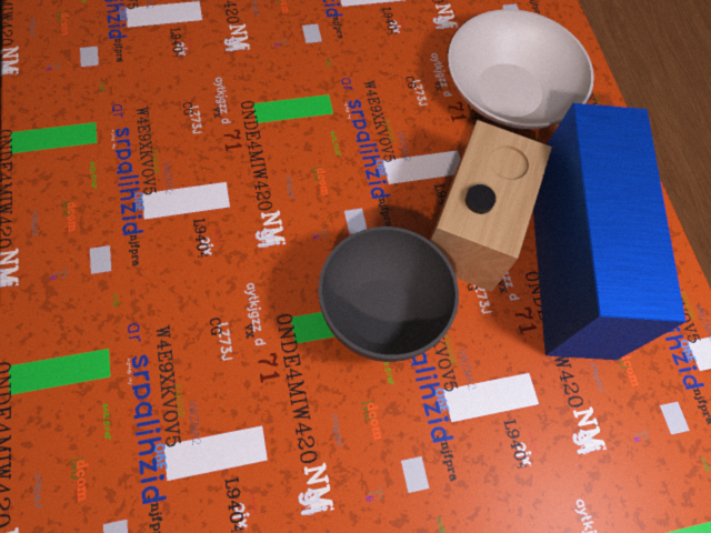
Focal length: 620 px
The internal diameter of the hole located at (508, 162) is 2.9 centimetres.
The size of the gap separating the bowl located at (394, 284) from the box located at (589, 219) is 7.5 centimetres.
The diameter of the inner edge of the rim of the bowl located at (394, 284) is 9.0 centimetres.
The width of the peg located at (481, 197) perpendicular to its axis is 2.0 centimetres.
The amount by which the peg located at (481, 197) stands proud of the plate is 0.6 centimetres.
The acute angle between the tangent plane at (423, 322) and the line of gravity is 41 deg.
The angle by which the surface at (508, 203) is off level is 0 deg.
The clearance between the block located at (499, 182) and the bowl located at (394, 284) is 0.4 centimetres.
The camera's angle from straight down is 24 deg.
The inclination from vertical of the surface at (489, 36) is 46 deg.
